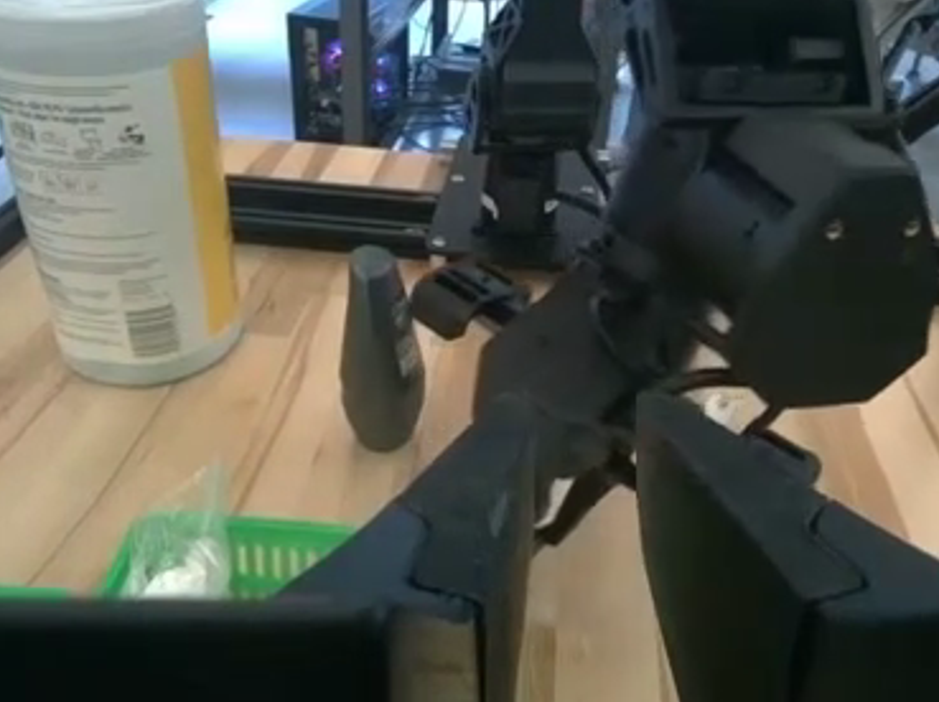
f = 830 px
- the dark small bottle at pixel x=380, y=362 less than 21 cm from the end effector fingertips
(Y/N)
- N.
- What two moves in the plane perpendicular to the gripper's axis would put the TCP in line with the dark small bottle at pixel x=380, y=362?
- Left by 8.0 cm and down by 12.3 cm.
